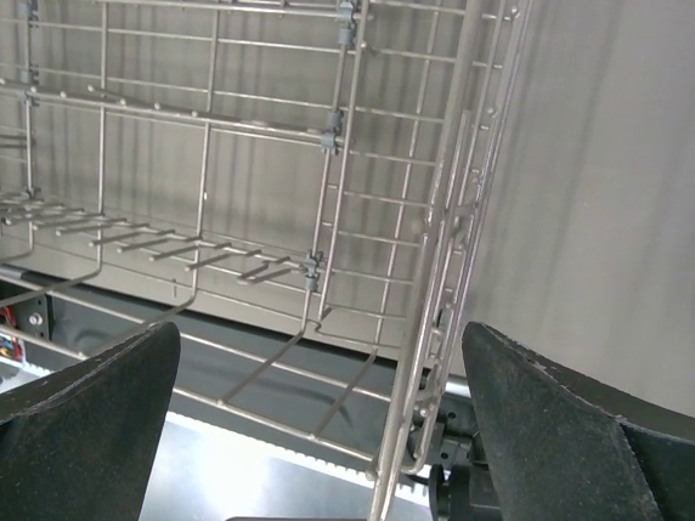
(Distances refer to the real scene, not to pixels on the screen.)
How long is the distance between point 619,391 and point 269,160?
363 millimetres

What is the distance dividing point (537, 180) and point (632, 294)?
108 mm

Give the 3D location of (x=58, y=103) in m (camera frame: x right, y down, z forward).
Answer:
(-0.292, -0.159, 0.470)

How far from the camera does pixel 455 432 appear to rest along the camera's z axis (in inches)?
16.04

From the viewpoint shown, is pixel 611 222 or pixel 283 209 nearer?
pixel 611 222

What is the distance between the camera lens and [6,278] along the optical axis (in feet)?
1.759

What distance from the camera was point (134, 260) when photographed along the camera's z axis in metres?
0.485

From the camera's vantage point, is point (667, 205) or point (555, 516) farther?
point (667, 205)

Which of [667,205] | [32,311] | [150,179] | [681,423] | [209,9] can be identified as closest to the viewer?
[681,423]

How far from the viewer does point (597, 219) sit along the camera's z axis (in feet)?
1.137

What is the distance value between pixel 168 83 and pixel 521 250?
339mm

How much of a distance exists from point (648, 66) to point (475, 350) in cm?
28.5

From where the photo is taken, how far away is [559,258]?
36.0 centimetres

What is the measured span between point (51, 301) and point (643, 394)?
1.936 feet

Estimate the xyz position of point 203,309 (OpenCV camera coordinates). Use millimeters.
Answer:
(-144, 49, 471)

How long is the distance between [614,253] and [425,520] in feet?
0.962

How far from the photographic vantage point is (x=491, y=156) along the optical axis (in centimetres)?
34.6

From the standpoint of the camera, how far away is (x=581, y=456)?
0.268 ft

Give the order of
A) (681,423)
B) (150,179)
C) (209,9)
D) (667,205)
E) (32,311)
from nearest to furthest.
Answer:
1. (681,423)
2. (667,205)
3. (209,9)
4. (150,179)
5. (32,311)

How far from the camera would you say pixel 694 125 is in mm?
317

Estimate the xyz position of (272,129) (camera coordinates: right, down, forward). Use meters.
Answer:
(-0.063, -0.110, 0.397)

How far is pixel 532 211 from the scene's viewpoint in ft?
1.175

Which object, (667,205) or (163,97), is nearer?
(667,205)
